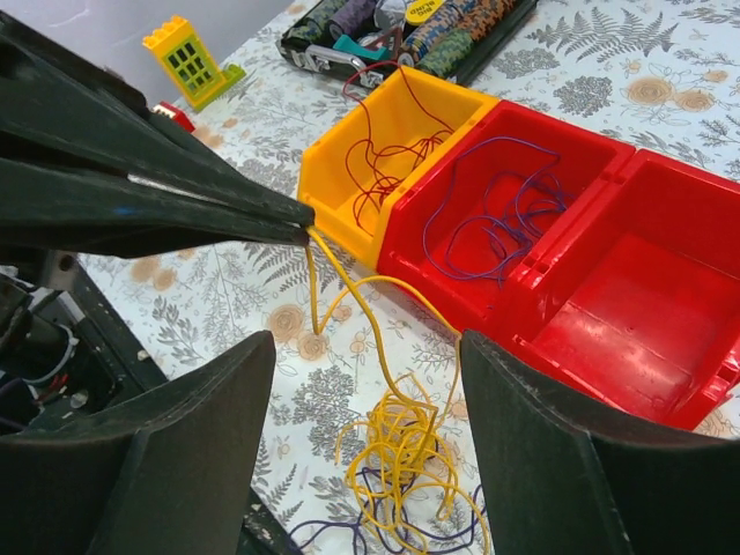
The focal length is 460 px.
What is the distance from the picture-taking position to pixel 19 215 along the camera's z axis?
10.5 centimetres

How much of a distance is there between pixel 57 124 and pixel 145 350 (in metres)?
0.412

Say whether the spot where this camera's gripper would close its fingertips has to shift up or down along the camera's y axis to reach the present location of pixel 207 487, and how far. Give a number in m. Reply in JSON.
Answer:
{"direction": "down", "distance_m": 0.022}

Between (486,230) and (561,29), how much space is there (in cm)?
30.8

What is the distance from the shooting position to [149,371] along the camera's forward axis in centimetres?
45.5

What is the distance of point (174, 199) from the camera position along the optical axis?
118 mm

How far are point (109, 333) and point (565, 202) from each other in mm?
487

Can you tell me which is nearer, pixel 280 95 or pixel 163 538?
pixel 163 538

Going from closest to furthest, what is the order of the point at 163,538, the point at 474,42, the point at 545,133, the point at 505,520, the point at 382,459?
the point at 163,538 < the point at 505,520 < the point at 382,459 < the point at 545,133 < the point at 474,42

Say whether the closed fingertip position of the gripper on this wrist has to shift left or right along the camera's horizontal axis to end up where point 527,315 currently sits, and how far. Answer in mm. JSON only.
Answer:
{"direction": "right", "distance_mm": 108}

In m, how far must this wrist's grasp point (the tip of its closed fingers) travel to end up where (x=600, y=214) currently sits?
0.231

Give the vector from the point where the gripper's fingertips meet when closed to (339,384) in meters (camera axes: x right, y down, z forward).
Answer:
(-0.025, 0.066, 0.233)

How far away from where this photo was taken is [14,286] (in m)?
0.406

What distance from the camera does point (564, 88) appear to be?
483mm

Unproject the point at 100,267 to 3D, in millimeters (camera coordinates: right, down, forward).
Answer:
(-333, -18, 555)

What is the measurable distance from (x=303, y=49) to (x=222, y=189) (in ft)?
1.841

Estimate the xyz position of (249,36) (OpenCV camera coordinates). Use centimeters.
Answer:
(-21.2, -43.1, 78.8)

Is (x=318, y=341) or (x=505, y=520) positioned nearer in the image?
(x=505, y=520)

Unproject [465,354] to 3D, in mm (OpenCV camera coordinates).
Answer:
(30, 23, 144)

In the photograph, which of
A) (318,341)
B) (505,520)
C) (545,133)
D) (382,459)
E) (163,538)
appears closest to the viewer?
(163,538)

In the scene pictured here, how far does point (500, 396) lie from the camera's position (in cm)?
10.4

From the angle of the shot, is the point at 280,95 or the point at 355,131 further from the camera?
the point at 280,95

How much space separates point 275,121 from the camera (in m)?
0.604

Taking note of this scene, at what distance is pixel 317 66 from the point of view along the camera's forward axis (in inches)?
23.51

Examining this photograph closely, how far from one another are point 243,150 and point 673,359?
520 millimetres

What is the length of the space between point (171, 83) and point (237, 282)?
1.513 feet

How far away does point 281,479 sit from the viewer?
0.355 metres
